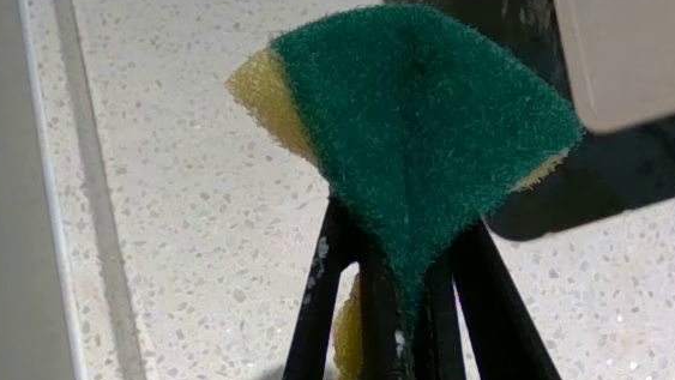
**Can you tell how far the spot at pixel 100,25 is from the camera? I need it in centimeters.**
40.4 cm

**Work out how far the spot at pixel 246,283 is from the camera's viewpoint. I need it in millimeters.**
325 mm

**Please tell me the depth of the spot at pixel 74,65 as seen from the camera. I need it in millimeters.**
384 mm

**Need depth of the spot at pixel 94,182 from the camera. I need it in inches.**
13.7 in

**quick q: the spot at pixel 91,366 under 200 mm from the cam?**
no

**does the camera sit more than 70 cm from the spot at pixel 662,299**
no

